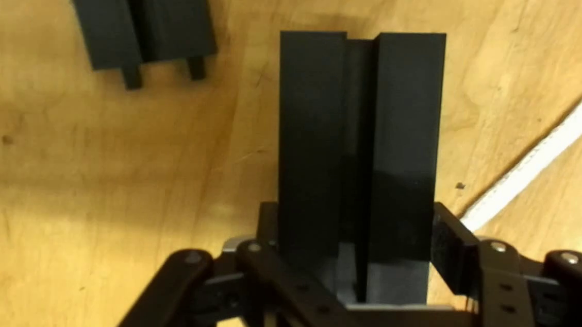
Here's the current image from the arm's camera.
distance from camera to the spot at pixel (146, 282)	9.5 inches
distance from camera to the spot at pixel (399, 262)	6.0 inches
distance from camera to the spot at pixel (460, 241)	5.2 inches
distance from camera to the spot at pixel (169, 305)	3.6 inches
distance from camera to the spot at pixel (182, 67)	8.2 inches
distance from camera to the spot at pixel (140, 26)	7.7 inches
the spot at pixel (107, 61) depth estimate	7.7 inches
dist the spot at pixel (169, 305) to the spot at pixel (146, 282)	6.6 inches
